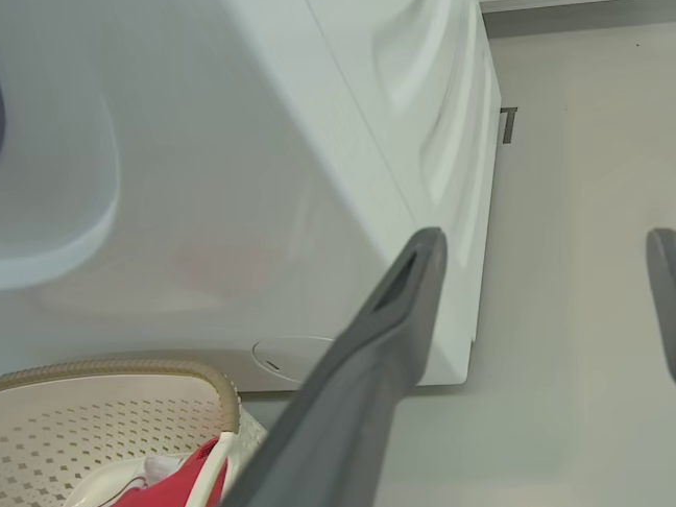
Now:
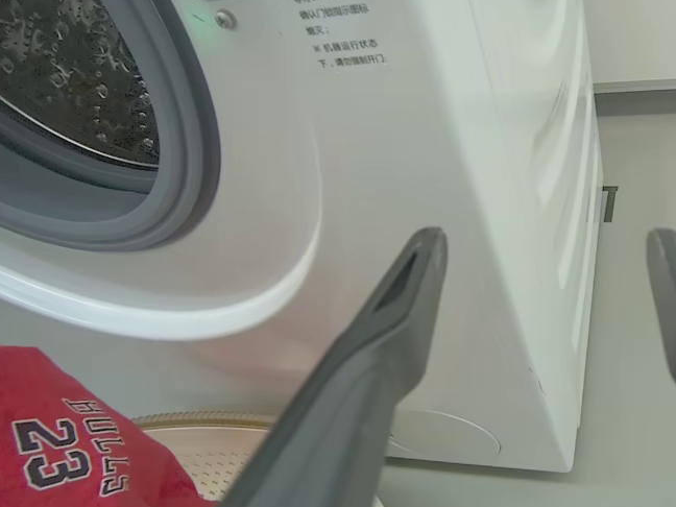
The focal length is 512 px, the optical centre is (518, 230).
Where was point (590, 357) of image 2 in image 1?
[489, 277]
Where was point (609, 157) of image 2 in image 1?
[507, 78]
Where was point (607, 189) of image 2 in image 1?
[506, 110]
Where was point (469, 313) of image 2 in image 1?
[313, 227]
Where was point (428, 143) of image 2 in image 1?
[202, 23]
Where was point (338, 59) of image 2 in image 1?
out of view
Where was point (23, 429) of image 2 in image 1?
out of view
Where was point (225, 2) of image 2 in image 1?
out of view
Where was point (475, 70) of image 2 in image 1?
out of view
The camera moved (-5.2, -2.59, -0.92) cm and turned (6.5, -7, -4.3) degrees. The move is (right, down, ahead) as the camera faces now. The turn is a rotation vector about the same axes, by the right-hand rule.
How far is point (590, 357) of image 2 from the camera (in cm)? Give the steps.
Same point in image 1: (489, 277)
Lens distortion: small
With the camera's turn undone = (489, 277) rotated by (-6.5, 7, 4.3) degrees = (546, 336)
Parallax in x = 546 - 590 = -44 px
Pixels from centre = 546 - 518 = 28 px
Depth = (focal length × move right - pixels from centre × move ahead) / parallax = (512 × (-5.2) - 28 × (-0.92)) / (-44) = (-2662.4 - (-25.76)) / (-44) = -2636.64 / (-44) = 59.9 cm
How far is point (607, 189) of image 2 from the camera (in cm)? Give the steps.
Same point in image 1: (506, 110)
Lens distortion: small
With the camera's turn undone = (506, 110) rotated by (-6.5, 7, 4.3) degrees = (575, 171)
Parallax in x = 575 - 607 = -32 px
Pixels from centre = 575 - 518 = 57 px
Depth = (focal length × move right - pixels from centre × move ahead) / parallax = (512 × (-5.2) - 57 × (-0.92)) / (-32) = (-2662.4 - (-52.44)) / (-32) = -2609.96 / (-32) = 81.6 cm
